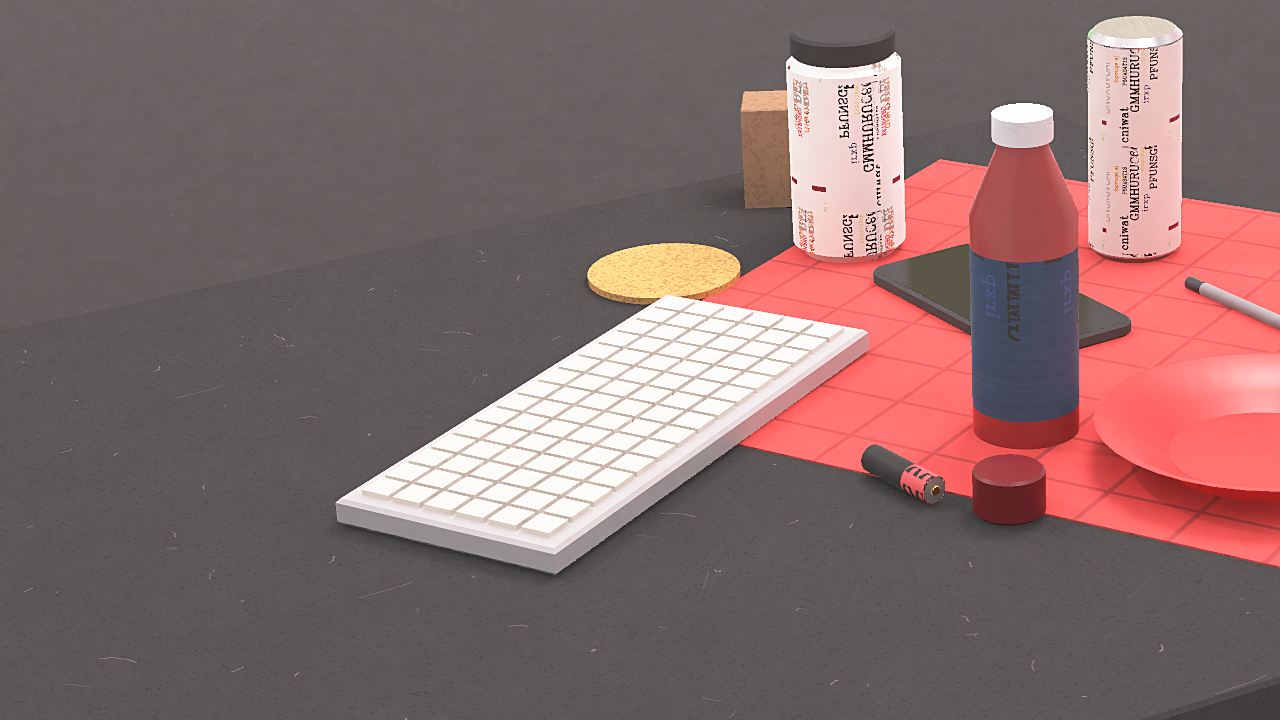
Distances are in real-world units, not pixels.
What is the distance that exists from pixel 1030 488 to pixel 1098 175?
354 millimetres

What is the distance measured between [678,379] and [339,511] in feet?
0.678

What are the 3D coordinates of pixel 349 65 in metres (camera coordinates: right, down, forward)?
(-0.507, -0.514, 5.355)

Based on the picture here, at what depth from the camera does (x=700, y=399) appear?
1576 millimetres

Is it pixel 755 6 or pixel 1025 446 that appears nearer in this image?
pixel 1025 446

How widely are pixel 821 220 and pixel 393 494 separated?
0.394 metres

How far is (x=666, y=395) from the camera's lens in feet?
5.196

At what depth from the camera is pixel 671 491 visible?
59.50 inches

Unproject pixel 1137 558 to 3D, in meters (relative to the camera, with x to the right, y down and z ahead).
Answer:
(0.230, 0.092, 1.418)

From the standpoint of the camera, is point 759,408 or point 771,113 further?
point 771,113

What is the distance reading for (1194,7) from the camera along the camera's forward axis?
5.375 metres

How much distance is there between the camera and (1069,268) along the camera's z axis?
1.508m

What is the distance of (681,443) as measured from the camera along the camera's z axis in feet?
5.017

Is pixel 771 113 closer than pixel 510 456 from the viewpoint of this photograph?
No

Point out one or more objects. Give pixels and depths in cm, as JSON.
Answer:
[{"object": "cylinder", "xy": [1009, 489], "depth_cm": 144.7}, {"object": "battery", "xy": [903, 474], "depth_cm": 149.0}]

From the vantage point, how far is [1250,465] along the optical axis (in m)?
1.493

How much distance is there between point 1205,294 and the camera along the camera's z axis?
170.5 cm

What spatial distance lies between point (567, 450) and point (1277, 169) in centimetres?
321.7
